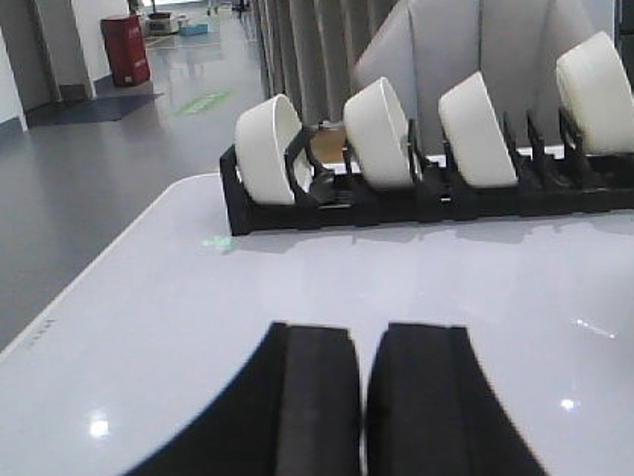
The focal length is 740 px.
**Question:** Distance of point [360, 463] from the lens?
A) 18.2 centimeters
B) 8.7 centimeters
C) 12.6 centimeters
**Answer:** B)

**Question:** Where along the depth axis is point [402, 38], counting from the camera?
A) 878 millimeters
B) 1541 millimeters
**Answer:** B)

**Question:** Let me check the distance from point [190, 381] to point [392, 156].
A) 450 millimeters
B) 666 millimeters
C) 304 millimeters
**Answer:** C)

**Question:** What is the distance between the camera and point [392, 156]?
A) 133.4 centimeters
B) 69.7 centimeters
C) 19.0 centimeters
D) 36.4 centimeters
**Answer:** B)

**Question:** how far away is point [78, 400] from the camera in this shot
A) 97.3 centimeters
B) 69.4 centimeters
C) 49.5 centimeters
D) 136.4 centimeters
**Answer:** C)

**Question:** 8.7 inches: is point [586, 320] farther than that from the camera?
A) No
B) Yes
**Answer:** B)

